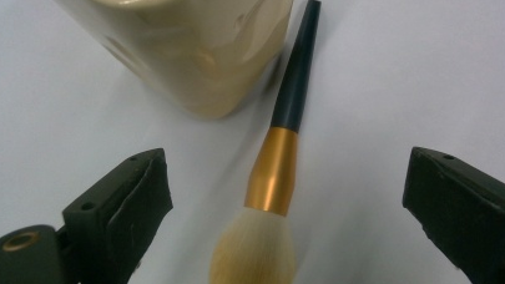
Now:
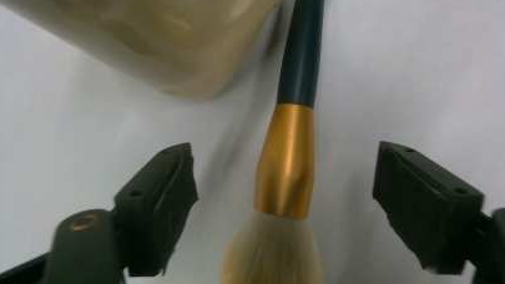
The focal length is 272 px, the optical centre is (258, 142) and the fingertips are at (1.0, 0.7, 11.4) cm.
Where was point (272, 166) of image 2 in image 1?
[262, 173]
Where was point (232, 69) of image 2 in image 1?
[238, 97]
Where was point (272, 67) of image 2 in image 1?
[269, 100]
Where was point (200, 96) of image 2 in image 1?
[211, 115]
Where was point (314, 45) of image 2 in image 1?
[303, 85]
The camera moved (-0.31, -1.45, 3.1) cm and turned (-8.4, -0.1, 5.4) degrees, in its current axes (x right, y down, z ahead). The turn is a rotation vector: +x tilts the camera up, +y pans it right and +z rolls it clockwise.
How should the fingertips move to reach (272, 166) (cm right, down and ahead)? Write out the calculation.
In image 1: (262, 173)
Lens distortion: small
Corrected for the turn = (262, 173) rotated by (8.4, 0.1, -5.4) degrees = (263, 133)
Disparity in y = 133 - 166 = -33 px
Pixels from centre = 133 - 142 = -9 px
Depth = (focal length · move down - pixels from centre · move ahead) / disparity = (272 · (-1.45) - (-9) · 3.1) / (-33) = (-394.4 - (-27.9)) / (-33) = -366.5 / (-33) = 11.1 cm
Right of the camera = (x - centre x) · depth / focal length = (272 - 258) · 11.1 / 272 = 0.6 cm
Down from the camera = (y - centre y) · depth / focal length = (166 - 142) · 11.1 / 272 = 1.0 cm
From the fingertips = (right, down, depth) - fingertips = (0.6, 1.0, 11.1) - (1.0, 0.7, 11.4) = (-0.4, 0.3, -0.3) cm
Would closing now pinch that exact spot? yes
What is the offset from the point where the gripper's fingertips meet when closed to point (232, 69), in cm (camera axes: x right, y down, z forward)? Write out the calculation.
In image 1: (238, 97)
Lens distortion: small, but the parallax is too slight for a reliable depth
Depth by eye ≈ 12.1 cm
Right of the camera = (x - centre x) · depth / focal length = (232 - 258) · 12.1 / 272 = -1.2 cm
Down from the camera = (y - centre y) · depth / focal length = (69 - 142) · 12.1 / 272 = -3.2 cm
From the fingertips = (right, down, depth) - fingertips = (-1.2, -3.2, 12.1) - (1.0, 0.7, 11.4) = (-2.2, -3.9, 0.7) cm
Would closing now pinch that exact spot? no
